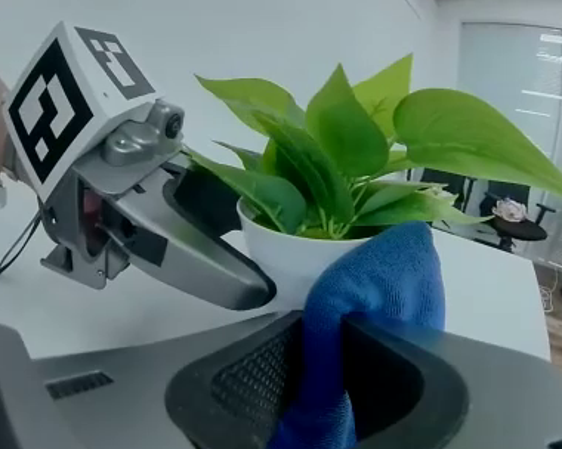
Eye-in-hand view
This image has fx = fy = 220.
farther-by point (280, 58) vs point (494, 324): 628 mm
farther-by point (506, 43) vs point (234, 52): 334 mm
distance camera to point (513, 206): 1254 mm
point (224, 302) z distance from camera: 128 mm
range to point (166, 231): 115 mm
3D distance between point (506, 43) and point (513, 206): 1632 mm
